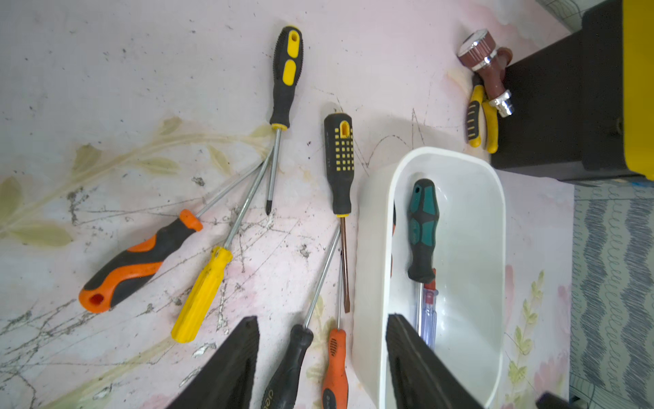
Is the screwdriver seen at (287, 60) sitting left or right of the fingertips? Left
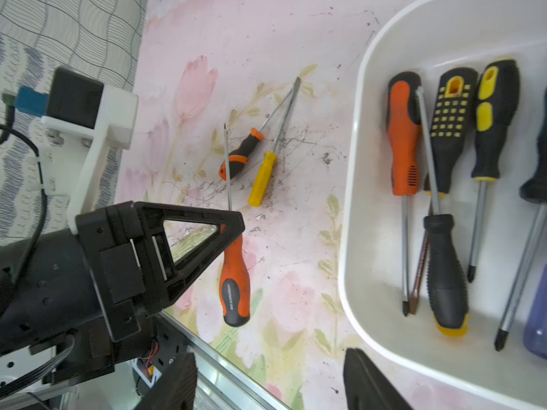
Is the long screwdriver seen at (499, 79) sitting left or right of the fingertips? Right
